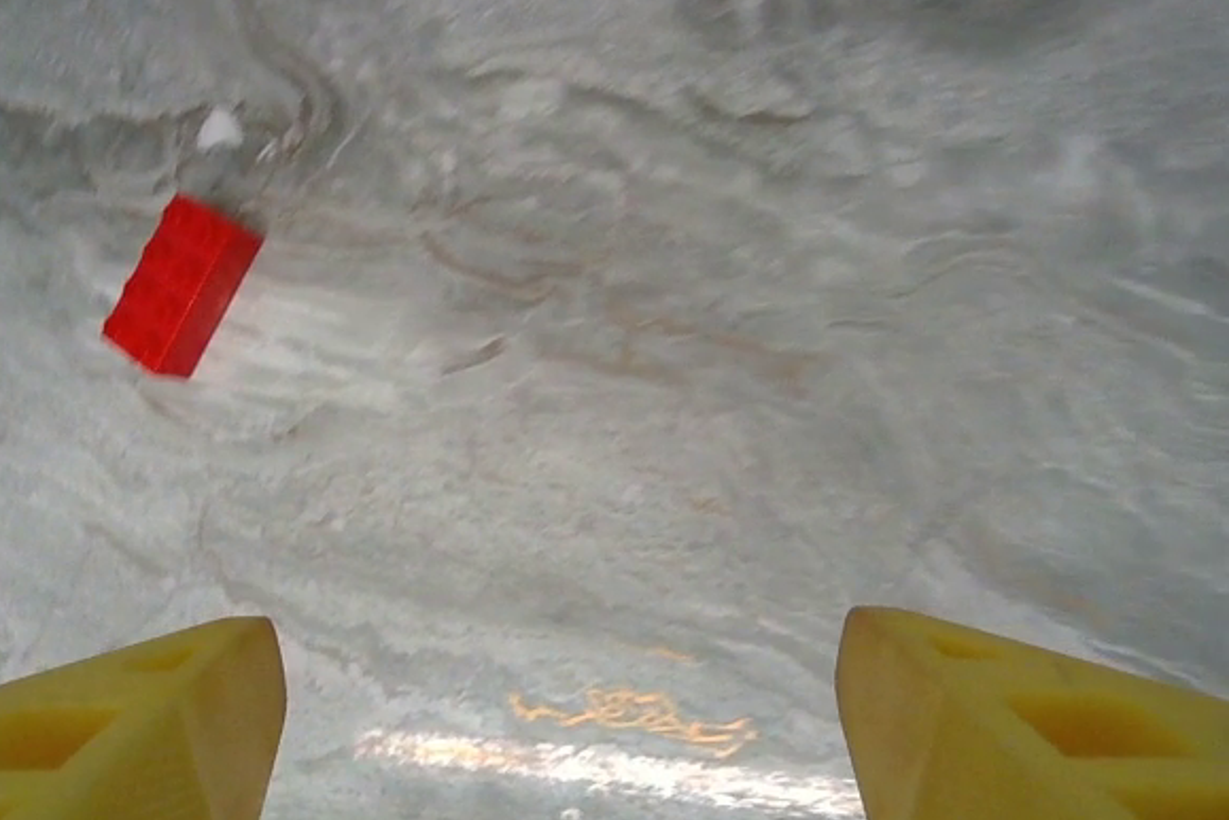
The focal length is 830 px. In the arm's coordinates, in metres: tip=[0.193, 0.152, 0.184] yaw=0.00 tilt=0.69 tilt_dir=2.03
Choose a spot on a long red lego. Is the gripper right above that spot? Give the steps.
Long red lego: pixel (198, 255)
Spot straight below the gripper: (750, 541)
Gap right in the picture ≈ -0.190 m
Gap up in the picture ≈ 0.102 m
Picture right, in the arm's axes = (cos(yaw), sin(yaw)) = (cos(0.00), sin(0.00)) = (1.000, 0.000)
Picture up, in the arm's axes = (-sin(yaw), cos(yaw)) = (0.000, 1.000)
Move = gap right × picture right + gap up × picture up = -0.190 × (1.000, 0.000) + 0.102 × (0.000, 1.000) = (-0.190, 0.102) m
Goal = tip + move = (0.193, 0.152) + (-0.190, 0.102) = (0.003, 0.254) m
Distance to move = √((-0.190)² + 0.102²) = 0.216 m
Lined up (within 0.02 m)? 0.216 ≥ 0.02, so no
